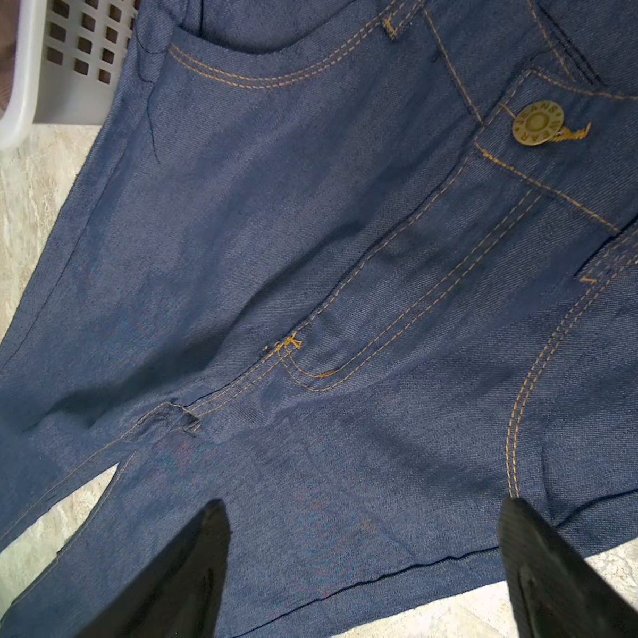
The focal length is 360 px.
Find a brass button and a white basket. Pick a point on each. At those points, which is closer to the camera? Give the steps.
Brass button: pixel (538, 123), depth ~ 16.4 cm
White basket: pixel (74, 34), depth ~ 18.9 cm
Comparison: 16.4 < 18.9
Closer to the camera: brass button
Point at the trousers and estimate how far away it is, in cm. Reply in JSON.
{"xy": [361, 317], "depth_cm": 20.0}
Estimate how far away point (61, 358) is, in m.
0.37
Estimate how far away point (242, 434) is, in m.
0.27
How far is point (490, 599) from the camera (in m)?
0.21
